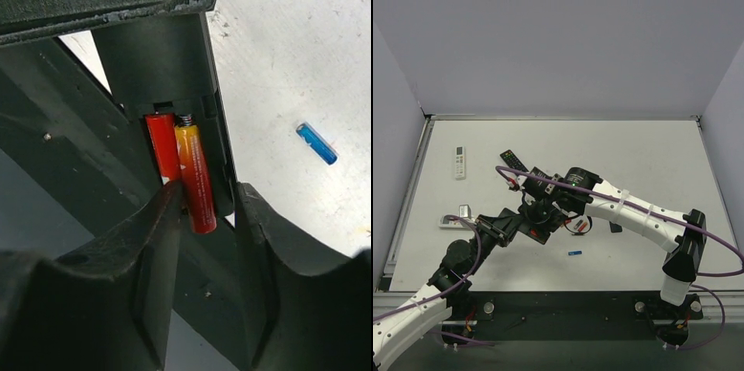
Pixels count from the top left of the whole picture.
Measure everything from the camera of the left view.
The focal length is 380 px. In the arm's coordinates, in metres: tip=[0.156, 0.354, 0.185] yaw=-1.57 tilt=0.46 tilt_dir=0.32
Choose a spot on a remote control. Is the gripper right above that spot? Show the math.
Remote control: pixel (169, 66)
Going straight down, the gripper lands at: (206, 187)
Error right in the picture ≈ -0.011 m
Error up in the picture ≈ 0.050 m
Picture right, in the arm's axes = (cos(yaw), sin(yaw)) = (cos(-1.57), sin(-1.57)) = (0.001, -1.000)
Picture up, in the arm's axes = (-sin(yaw), cos(yaw)) = (1.000, 0.001)
Move = error right × picture right + error up × picture up = -0.011 × (0.001, -1.000) + 0.050 × (1.000, 0.001) = (0.050, 0.011) m
Goal = tip + move = (0.156, 0.354) + (0.050, 0.011) = (0.206, 0.365) m
Length of the move = √(0.050² + 0.011²) = 0.051 m
Lined up (within 0.02 m)? 0.051 ≥ 0.02, so no
